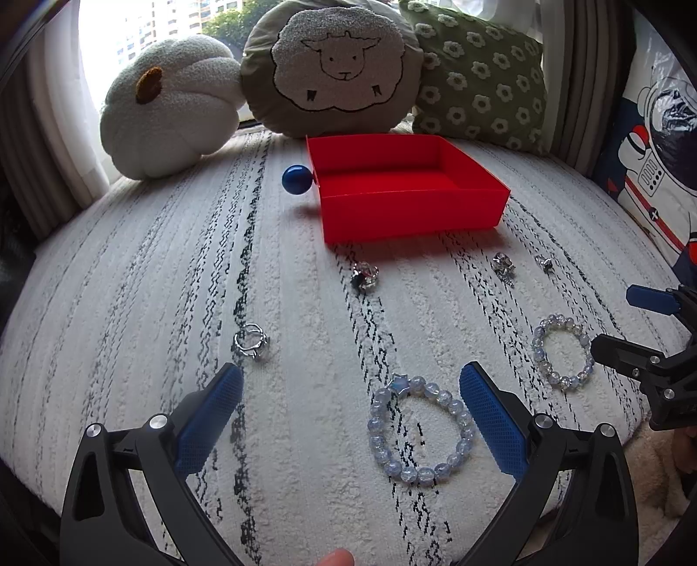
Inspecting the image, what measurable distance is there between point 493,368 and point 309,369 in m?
0.129

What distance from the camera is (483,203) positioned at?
23.9 cm

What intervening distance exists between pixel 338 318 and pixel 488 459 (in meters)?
0.146

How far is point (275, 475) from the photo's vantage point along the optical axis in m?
0.124

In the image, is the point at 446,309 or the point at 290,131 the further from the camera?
the point at 290,131

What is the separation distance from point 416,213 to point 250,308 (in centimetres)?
17.0

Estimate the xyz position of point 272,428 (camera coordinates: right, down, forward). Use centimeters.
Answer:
(-4.6, 8.5, 14.4)

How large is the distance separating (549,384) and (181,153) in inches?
24.31

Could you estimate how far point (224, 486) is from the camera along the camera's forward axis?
4.57 inches

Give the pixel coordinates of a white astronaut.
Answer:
(653,144)

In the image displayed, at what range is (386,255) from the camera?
243mm

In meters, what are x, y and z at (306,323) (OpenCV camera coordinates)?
(-0.031, 0.025, 0.195)

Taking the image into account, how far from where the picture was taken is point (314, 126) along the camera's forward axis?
44.1cm

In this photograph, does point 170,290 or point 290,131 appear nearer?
point 170,290

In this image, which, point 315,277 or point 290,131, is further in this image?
point 290,131

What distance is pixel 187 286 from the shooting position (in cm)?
22.2

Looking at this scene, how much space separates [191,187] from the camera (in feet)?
1.202

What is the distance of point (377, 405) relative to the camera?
0.148 metres
